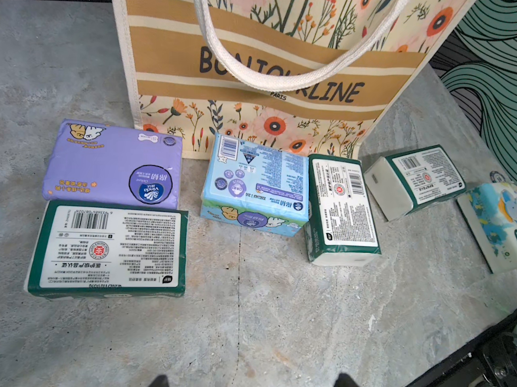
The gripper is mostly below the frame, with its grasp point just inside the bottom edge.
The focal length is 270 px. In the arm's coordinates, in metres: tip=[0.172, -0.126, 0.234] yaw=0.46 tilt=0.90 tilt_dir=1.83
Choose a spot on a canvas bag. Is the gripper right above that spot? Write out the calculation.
Canvas bag: pixel (285, 31)
Going straight down, the gripper lands at: (202, 362)
Gap right in the picture ≈ 0.048 m
Gap up in the picture ≈ 0.280 m
Picture right, in the arm's axes = (cos(yaw), sin(yaw)) = (cos(0.46), sin(0.46)) = (0.896, 0.444)
Picture up, in the arm's axes = (-sin(yaw), cos(yaw)) = (-0.444, 0.896)
Move = gap right × picture right + gap up × picture up = 0.048 × (0.896, 0.444) + 0.280 × (-0.444, 0.896) = (-0.081, 0.272) m
Goal = tip + move = (0.172, -0.126) + (-0.081, 0.272) = (0.091, 0.146) m
Length of the move = √((-0.081)² + 0.272²) = 0.284 m
Lined up (within 0.02 m)? 0.284 ≥ 0.02, so no
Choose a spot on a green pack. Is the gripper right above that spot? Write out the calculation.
Green pack: pixel (111, 251)
Going straight down, the gripper lands at: (202, 362)
Gap right in the picture ≈ -0.100 m
Gap up in the picture ≈ 0.095 m
Picture right, in the arm's axes = (cos(yaw), sin(yaw)) = (cos(0.46), sin(0.46)) = (0.896, 0.444)
Picture up, in the arm's axes = (-sin(yaw), cos(yaw)) = (-0.444, 0.896)
Move = gap right × picture right + gap up × picture up = -0.100 × (0.896, 0.444) + 0.095 × (-0.444, 0.896) = (-0.132, 0.041) m
Goal = tip + move = (0.172, -0.126) + (-0.132, 0.041) = (0.040, -0.085) m
Length of the move = √((-0.132)² + 0.041²) = 0.138 m
Lined up (within 0.02 m)? 0.138 ≥ 0.02, so no
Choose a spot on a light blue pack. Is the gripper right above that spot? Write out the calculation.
Light blue pack: pixel (256, 184)
Going straight down, the gripper lands at: (202, 362)
Gap right in the picture ≈ 0.049 m
Gap up in the picture ≈ 0.188 m
Picture right, in the arm's axes = (cos(yaw), sin(yaw)) = (cos(0.46), sin(0.46)) = (0.896, 0.444)
Picture up, in the arm's axes = (-sin(yaw), cos(yaw)) = (-0.444, 0.896)
Move = gap right × picture right + gap up × picture up = 0.049 × (0.896, 0.444) + 0.188 × (-0.444, 0.896) = (-0.040, 0.190) m
Goal = tip + move = (0.172, -0.126) + (-0.040, 0.190) = (0.132, 0.064) m
Length of the move = √((-0.040)² + 0.190²) = 0.194 m
Lined up (within 0.02 m)? 0.194 ≥ 0.02, so no
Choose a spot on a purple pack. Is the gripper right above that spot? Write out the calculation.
Purple pack: pixel (116, 165)
Going straight down, the gripper lands at: (202, 362)
Gap right in the picture ≈ -0.112 m
Gap up in the picture ≈ 0.188 m
Picture right, in the arm's axes = (cos(yaw), sin(yaw)) = (cos(0.46), sin(0.46)) = (0.896, 0.444)
Picture up, in the arm's axes = (-sin(yaw), cos(yaw)) = (-0.444, 0.896)
Move = gap right × picture right + gap up × picture up = -0.112 × (0.896, 0.444) + 0.188 × (-0.444, 0.896) = (-0.184, 0.119) m
Goal = tip + move = (0.172, -0.126) + (-0.184, 0.119) = (-0.012, -0.007) m
Length of the move = √((-0.184)² + 0.119²) = 0.219 m
Lined up (within 0.02 m)? 0.219 ≥ 0.02, so no
